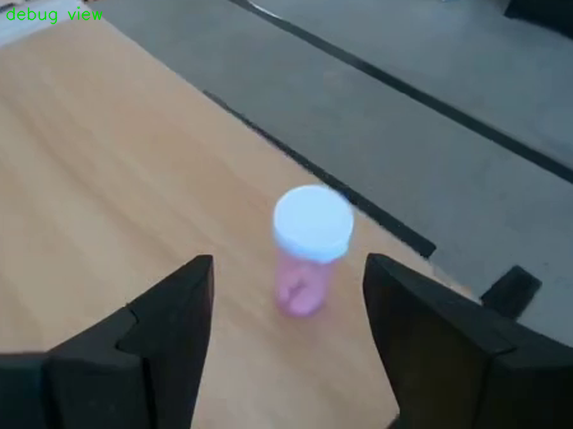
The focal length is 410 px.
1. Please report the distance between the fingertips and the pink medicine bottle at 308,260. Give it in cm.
Estimated at 3.0 centimetres.
